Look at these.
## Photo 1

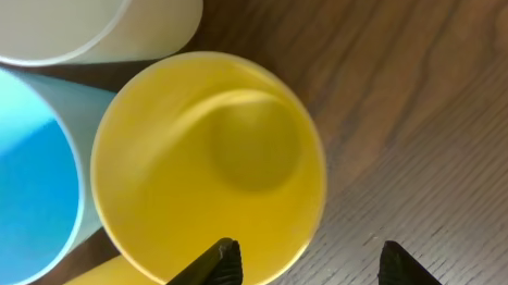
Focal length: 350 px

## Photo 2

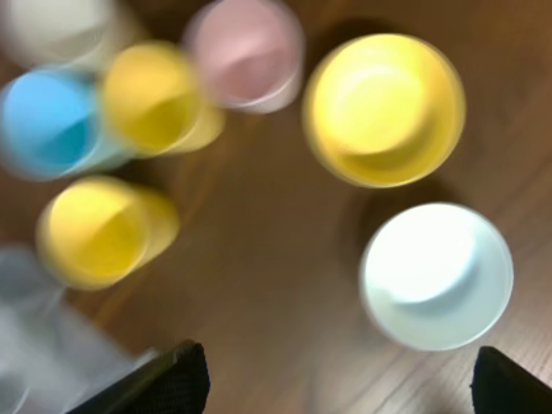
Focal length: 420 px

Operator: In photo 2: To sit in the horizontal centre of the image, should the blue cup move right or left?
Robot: right
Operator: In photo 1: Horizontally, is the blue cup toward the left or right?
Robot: left
